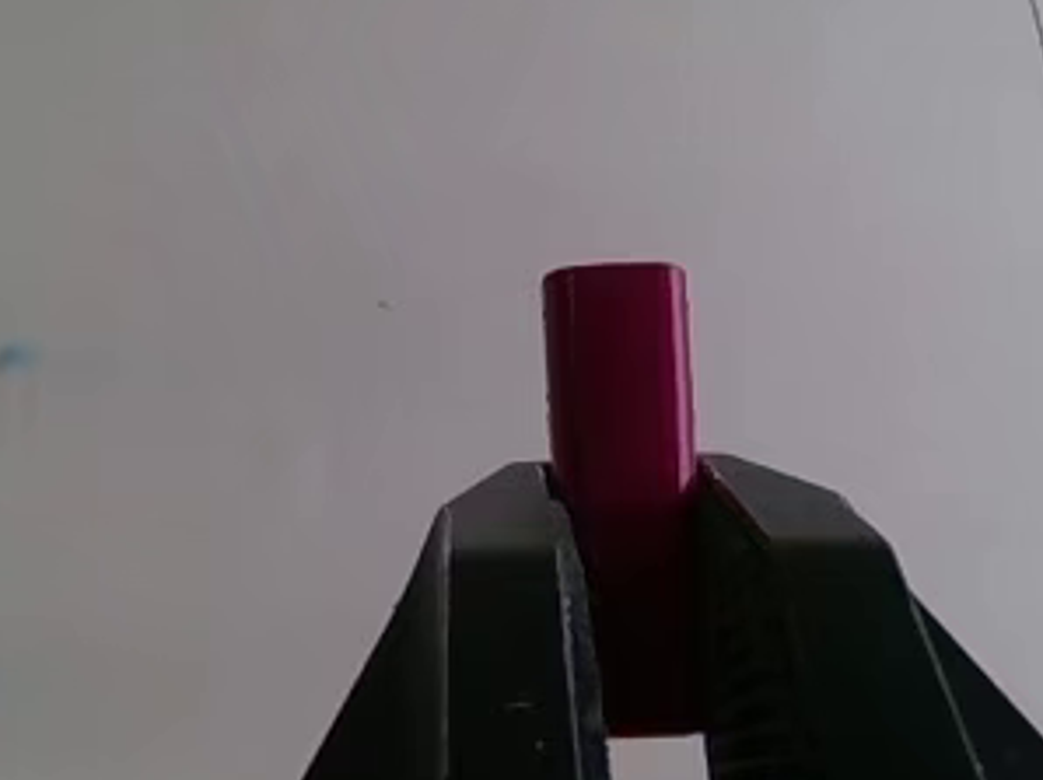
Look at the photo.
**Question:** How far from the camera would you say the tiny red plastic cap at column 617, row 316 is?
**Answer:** About 9.5 cm.

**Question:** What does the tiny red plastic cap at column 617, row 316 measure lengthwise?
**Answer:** 3.2 cm or so.

